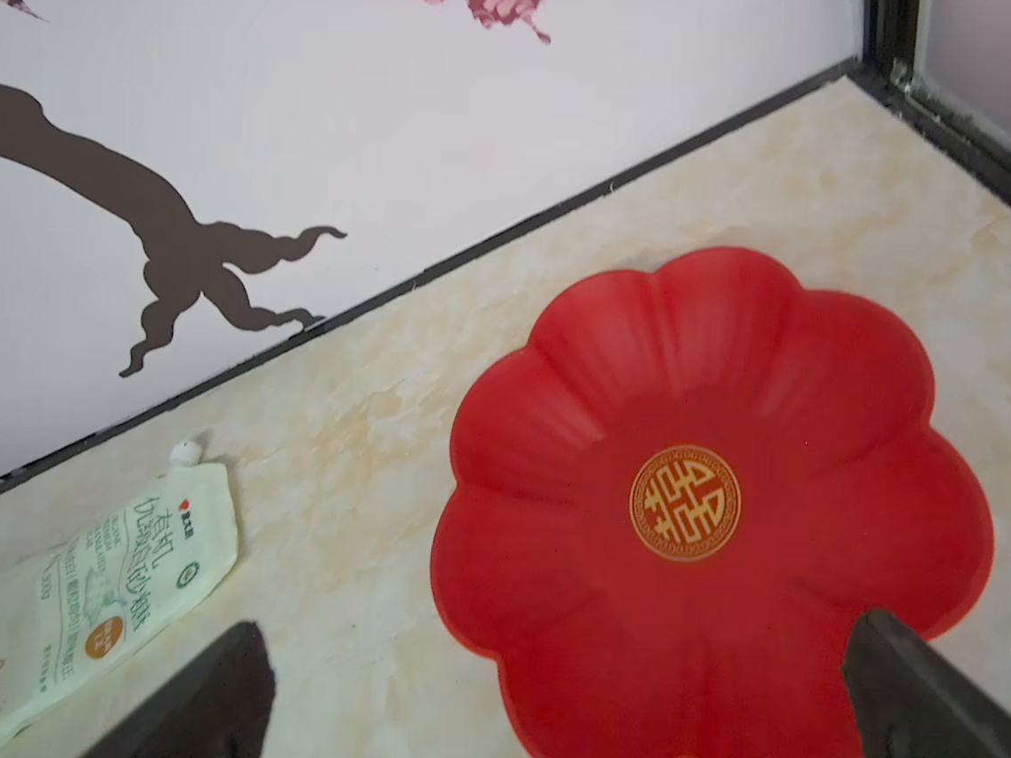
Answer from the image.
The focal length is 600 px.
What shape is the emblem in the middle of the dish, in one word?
Circle

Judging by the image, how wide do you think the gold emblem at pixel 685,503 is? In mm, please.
Approx. 60 millimetres.

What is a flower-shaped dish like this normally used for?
Serving fruit, sweets or snacks

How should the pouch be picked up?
Grip it gently around the body without squeezing hard, so the contents don't get forced out.

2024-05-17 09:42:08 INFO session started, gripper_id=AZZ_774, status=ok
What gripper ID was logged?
AZZ_774

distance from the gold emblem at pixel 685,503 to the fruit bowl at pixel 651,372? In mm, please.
Approx. 77 millimetres.

